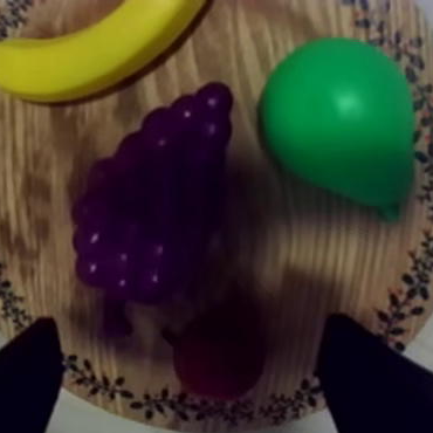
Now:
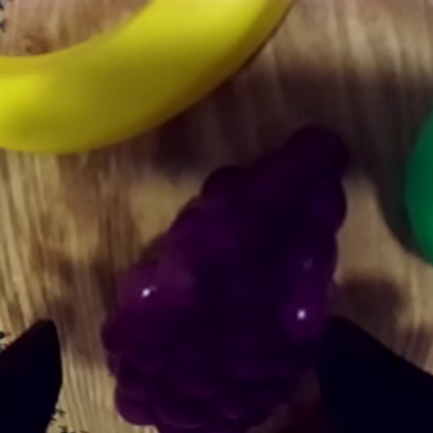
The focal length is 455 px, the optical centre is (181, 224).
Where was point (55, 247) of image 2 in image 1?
[41, 175]
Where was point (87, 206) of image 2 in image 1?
[67, 144]
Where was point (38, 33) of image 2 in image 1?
[47, 28]
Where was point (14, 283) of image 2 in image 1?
[7, 205]
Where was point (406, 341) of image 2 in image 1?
[289, 245]
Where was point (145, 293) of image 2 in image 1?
[100, 177]
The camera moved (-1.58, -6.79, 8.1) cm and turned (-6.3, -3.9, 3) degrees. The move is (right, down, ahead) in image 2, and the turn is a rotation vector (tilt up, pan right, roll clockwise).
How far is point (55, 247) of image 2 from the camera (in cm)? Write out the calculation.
In image 1: (41, 175)
Lens distortion: too large to triangulate
Depth ≈ 19.8 cm
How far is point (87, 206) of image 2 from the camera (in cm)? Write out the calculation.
In image 1: (67, 144)
Lens distortion: small
Corrected for the turn = (67, 144) rotated by (6.3, 3.9, -3) degrees = (92, 98)
Parallax in y = 98 − 206 = -108 px
Pixels from centre = 98 − 224 = -126 px
Depth = (focal length × move down − pixels from centre × move ahead) / parallax = (455 × (-6.79) − (-126) × 8.1) / (-108) = (-3089.45 − (-1020.6)) / (-108) = -2068.85 / (-108) = 19.2 cm
